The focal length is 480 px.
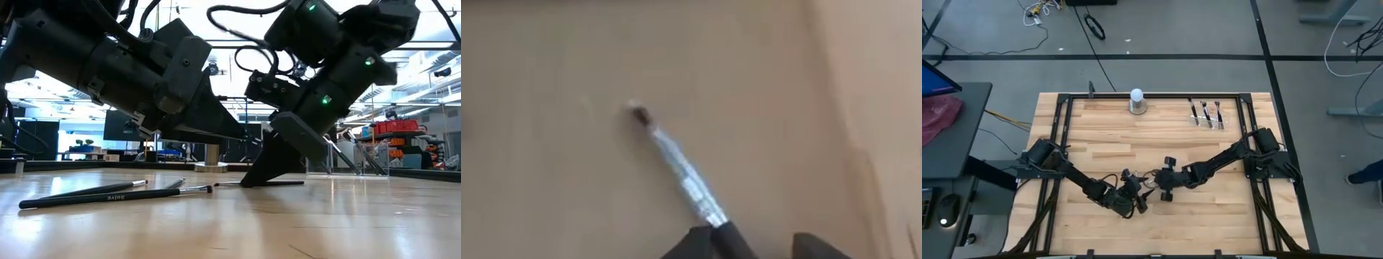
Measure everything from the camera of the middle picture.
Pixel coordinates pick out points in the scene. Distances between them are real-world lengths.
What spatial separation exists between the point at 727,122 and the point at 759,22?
0.110 ft

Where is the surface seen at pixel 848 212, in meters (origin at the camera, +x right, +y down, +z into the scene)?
(0.038, 0.020, 0.114)

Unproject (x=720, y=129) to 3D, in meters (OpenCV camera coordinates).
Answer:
(0.008, 0.000, 0.129)

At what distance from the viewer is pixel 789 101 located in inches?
5.19

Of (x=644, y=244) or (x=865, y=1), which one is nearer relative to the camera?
(x=644, y=244)

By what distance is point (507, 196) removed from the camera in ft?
0.401

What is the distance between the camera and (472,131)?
130 mm

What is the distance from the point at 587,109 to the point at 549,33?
0.027 m

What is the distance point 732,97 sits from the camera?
0.133 m

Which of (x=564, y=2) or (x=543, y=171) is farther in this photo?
(x=564, y=2)

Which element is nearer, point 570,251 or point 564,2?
point 570,251

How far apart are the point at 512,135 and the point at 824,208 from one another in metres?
0.084

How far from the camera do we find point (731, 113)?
0.430ft

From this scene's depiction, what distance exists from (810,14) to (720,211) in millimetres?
67

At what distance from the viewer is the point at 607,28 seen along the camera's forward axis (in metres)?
0.143

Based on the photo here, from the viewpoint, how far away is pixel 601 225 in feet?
0.388

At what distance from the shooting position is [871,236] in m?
0.109

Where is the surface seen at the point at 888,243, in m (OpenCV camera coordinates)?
(0.046, 0.027, 0.108)

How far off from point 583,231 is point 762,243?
0.146ft

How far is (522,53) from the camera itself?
0.139m

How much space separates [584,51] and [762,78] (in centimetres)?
5.1
